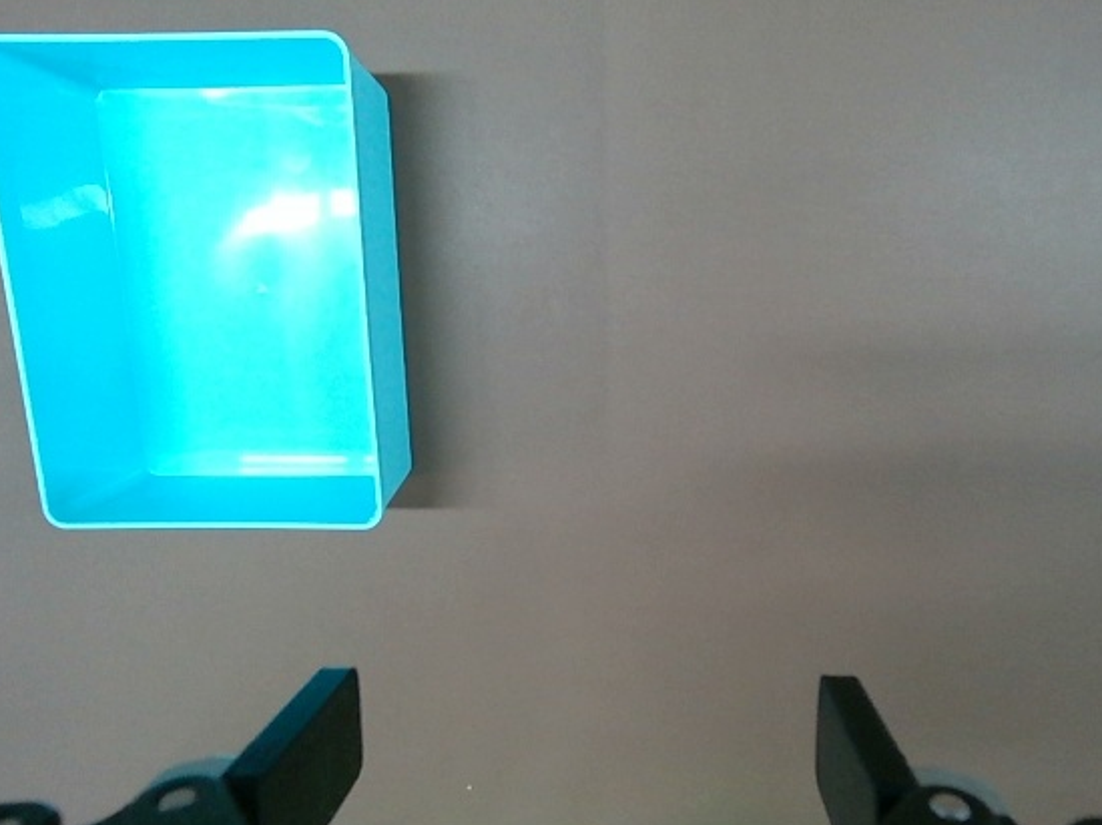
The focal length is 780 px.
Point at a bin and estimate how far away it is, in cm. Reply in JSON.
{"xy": [386, 300], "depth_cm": 56.7}
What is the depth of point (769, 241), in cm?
59.2
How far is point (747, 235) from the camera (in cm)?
59.1
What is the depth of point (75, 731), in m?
0.690
